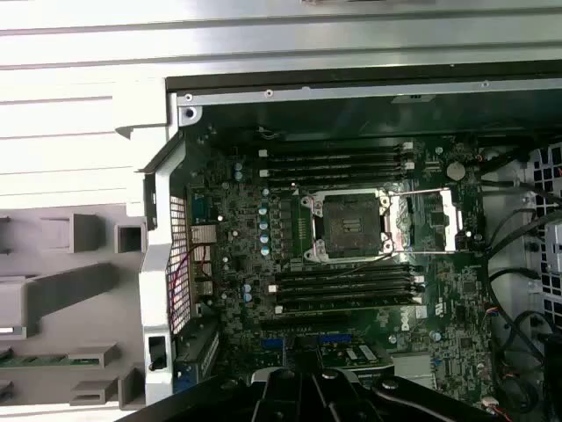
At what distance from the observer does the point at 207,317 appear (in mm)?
348

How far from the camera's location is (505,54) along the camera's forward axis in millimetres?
392

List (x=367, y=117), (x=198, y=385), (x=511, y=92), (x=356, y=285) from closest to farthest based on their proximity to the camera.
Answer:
(x=198, y=385)
(x=511, y=92)
(x=367, y=117)
(x=356, y=285)

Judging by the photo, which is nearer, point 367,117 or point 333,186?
point 367,117

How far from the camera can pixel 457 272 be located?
36.7cm

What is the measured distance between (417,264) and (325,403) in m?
0.299

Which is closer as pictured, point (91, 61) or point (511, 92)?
point (511, 92)

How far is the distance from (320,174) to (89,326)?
294mm

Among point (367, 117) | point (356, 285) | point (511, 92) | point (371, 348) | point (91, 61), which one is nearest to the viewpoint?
point (511, 92)

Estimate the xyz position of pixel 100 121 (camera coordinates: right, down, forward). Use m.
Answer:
(-0.197, -0.102, 0.382)

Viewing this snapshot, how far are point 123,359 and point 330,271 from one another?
0.785 ft

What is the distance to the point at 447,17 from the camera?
0.393m

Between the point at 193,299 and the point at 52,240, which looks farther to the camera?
the point at 52,240

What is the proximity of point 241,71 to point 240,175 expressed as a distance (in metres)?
0.123

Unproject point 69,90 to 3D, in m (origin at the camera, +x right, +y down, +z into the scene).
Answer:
(-0.232, -0.138, 0.383)

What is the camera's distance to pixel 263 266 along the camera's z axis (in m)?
0.361

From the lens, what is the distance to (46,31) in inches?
15.14

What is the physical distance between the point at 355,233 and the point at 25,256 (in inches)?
13.84

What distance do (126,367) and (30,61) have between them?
1.151ft

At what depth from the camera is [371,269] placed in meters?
0.362

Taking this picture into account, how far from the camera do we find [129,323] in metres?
0.370

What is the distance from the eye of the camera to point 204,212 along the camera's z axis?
0.356 metres

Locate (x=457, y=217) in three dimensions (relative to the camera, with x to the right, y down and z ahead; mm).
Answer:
(161, 3, 314)
